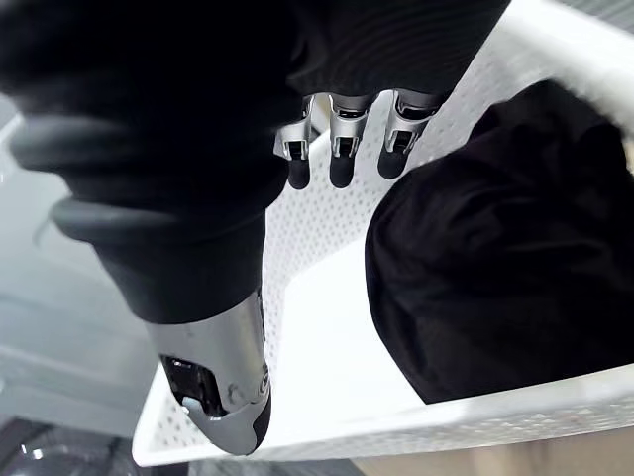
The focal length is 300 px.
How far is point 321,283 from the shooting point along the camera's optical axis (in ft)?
1.248

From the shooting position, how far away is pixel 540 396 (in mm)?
97

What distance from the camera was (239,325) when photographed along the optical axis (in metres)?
0.075

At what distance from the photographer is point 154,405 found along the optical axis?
0.281 m

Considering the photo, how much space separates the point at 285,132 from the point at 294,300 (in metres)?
0.296

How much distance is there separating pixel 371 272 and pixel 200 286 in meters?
0.226

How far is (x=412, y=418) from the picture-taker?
4.70 inches

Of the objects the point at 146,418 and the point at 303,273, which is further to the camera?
the point at 303,273

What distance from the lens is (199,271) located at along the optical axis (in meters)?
0.062

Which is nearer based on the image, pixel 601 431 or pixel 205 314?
pixel 205 314

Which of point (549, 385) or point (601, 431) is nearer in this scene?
point (549, 385)

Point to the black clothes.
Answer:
[495,258]

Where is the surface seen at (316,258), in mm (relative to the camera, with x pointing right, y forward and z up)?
(9, 392, -12)

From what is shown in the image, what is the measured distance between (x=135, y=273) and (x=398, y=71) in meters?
0.068

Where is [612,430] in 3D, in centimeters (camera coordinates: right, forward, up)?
(14.3, 13.6, -8.6)

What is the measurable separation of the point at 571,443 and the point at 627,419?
4.4 cm

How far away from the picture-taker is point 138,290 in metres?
0.063

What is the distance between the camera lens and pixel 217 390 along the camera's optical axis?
8.2 centimetres
